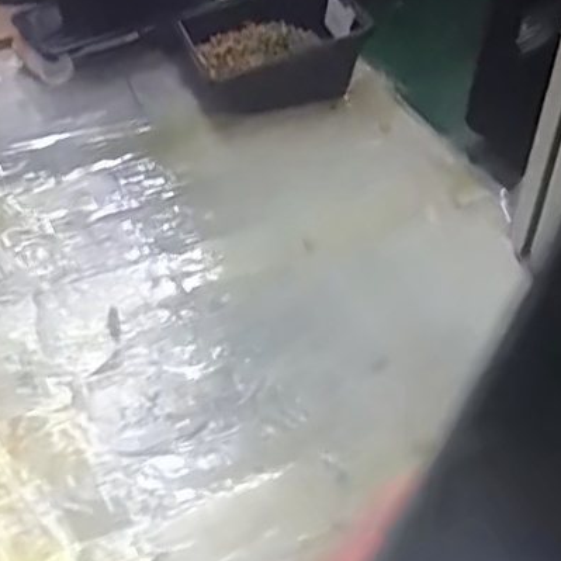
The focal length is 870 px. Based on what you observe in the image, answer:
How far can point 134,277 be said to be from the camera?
56.7 cm

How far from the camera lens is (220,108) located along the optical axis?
0.70 m

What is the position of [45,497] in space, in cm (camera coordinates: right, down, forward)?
(-12.0, 11.1, 44.6)

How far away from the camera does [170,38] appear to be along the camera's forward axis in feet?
2.44

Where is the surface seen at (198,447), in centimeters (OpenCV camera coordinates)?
(-4.4, 9.1, 47.0)

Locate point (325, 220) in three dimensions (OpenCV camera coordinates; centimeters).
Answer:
(3.2, -4.2, 60.8)

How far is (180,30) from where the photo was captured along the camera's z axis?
73.9cm

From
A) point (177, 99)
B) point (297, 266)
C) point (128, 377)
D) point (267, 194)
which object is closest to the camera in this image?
point (128, 377)

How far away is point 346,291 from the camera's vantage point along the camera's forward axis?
55.4 cm

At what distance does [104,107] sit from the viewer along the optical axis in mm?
707

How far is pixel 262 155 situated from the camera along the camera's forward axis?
26.47 inches

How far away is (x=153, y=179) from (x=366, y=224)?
0.527ft

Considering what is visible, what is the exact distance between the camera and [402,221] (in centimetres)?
60.4

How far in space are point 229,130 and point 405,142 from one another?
140mm

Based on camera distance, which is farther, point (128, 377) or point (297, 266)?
point (297, 266)

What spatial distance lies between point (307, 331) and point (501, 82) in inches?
11.00

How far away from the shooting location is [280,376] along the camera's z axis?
1.663 ft

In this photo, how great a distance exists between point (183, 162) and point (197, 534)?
1.053ft

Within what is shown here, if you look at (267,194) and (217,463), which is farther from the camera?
(267,194)

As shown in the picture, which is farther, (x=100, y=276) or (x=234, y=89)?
(x=234, y=89)

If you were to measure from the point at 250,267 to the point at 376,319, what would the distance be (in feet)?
0.31

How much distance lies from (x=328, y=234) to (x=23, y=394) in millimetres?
226

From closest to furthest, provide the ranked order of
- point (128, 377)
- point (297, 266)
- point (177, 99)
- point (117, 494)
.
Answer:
1. point (117, 494)
2. point (128, 377)
3. point (297, 266)
4. point (177, 99)
